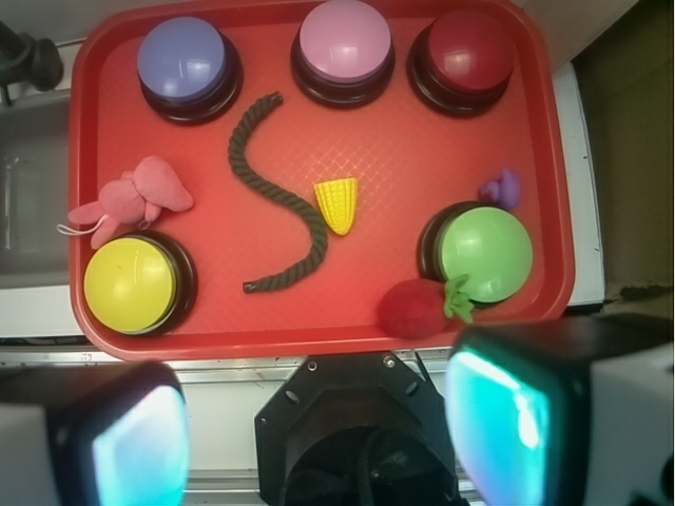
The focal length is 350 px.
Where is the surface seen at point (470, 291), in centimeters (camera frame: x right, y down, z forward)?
(11.0, 2.4, 25.2)

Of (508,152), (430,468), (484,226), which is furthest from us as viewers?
(508,152)

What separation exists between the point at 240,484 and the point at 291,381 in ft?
0.331

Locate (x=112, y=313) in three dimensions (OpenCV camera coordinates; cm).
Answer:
(-15.3, 4.1, 25.0)

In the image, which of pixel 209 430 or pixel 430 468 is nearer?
pixel 430 468

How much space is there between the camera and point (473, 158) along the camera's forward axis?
290mm

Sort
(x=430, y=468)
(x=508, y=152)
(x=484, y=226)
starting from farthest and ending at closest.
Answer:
1. (x=508, y=152)
2. (x=484, y=226)
3. (x=430, y=468)

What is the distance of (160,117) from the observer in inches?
11.30

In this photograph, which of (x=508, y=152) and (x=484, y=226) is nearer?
(x=484, y=226)

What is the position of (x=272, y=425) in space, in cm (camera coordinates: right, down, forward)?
(-3.7, 13.0, 26.6)

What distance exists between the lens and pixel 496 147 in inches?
11.48

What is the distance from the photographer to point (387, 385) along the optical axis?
0.263m

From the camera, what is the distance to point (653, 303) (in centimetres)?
26.0

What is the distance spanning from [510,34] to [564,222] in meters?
0.174

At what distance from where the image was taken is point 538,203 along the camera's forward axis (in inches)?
11.44

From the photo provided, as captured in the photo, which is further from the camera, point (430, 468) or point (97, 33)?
point (97, 33)

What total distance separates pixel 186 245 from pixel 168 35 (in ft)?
0.543

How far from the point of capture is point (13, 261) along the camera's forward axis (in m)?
0.292

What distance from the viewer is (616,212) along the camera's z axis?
287 mm

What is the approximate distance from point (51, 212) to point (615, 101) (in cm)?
50.7

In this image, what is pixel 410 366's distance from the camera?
0.895 ft

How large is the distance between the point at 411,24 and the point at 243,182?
0.669 ft

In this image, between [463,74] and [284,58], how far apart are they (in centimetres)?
14.7
